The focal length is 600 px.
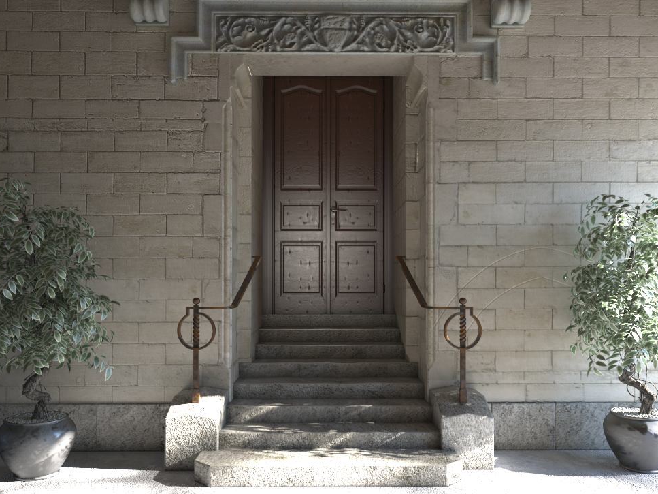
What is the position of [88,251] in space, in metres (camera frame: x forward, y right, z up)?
(3.19, -1.27, -0.02)

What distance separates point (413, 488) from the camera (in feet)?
10.1

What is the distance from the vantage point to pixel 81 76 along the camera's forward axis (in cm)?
393

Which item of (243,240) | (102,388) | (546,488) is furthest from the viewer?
(243,240)

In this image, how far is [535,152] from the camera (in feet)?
12.9

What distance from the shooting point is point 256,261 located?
13.7 ft

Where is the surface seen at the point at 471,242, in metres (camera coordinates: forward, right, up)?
(3.88, 0.92, 0.03)

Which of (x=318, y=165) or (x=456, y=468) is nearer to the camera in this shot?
(x=456, y=468)

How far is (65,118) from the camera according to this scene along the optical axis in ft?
12.8

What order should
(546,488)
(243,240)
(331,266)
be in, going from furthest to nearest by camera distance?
(331,266), (243,240), (546,488)

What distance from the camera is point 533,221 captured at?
3.90 m

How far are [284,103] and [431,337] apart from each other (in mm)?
2432

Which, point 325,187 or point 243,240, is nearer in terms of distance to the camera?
point 243,240

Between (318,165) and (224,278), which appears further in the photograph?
(318,165)

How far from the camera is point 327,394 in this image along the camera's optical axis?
394 centimetres

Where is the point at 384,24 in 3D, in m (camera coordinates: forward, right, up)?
(3.95, 0.35, 1.43)

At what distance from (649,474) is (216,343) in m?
2.65

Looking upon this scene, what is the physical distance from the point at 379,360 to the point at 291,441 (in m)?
1.10

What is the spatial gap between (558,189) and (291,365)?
7.01 ft

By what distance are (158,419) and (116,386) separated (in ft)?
1.14

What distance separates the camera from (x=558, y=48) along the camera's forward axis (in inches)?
156

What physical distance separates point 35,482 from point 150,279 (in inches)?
52.2

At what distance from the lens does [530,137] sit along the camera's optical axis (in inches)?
155
